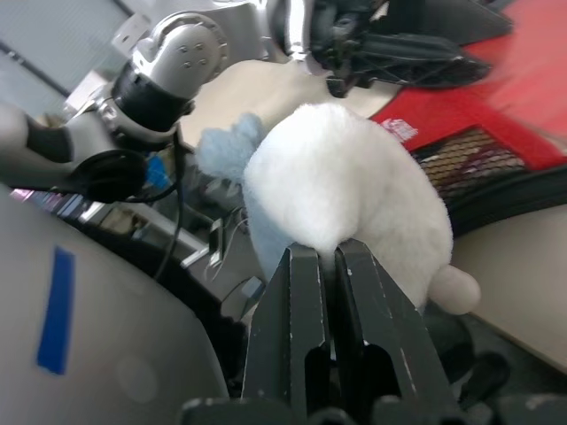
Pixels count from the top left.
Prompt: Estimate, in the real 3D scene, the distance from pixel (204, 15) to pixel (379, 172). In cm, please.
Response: 20.9 cm.

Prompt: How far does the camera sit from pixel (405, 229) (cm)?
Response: 10.5 cm.

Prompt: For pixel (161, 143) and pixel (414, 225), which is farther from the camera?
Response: Pixel (161, 143).

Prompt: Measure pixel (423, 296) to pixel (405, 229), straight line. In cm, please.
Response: 2.1 cm.

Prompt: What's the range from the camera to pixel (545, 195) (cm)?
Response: 16.1 cm.

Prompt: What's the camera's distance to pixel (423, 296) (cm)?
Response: 10.5 cm.

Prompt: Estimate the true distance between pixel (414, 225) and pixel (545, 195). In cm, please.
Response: 9.9 cm.

